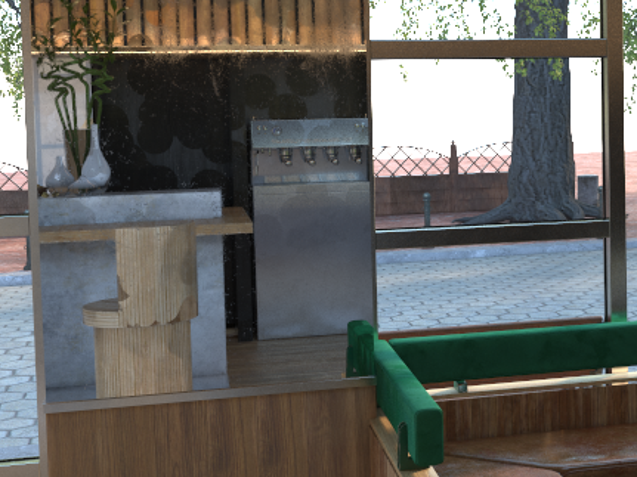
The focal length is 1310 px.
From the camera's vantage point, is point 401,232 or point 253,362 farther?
point 401,232

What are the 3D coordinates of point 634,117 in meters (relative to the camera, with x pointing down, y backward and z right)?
(-0.47, -4.99, 1.21)

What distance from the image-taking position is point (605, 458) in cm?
445

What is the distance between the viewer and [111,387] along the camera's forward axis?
14.6ft

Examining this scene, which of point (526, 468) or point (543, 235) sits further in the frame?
point (543, 235)

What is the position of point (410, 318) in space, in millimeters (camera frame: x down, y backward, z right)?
(300, -4983, 341)

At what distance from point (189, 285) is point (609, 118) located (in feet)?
5.51

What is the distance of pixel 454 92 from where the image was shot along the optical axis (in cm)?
491

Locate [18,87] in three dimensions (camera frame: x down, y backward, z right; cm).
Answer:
(-52, -477, -100)

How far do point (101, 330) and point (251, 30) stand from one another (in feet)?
3.50

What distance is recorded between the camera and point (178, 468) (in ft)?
14.8

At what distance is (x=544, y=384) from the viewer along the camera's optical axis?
4.88m

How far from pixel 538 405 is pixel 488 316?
15.5 inches

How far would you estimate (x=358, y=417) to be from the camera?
4552 mm

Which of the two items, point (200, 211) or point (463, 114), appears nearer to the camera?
point (200, 211)

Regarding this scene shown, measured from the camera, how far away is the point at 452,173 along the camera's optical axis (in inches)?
195

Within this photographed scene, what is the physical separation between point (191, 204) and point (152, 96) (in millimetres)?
365

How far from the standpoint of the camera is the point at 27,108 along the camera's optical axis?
4.72 metres

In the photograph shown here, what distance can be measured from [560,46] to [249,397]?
5.60 ft

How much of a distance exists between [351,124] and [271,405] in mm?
965

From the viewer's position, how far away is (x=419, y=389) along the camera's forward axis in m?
4.02
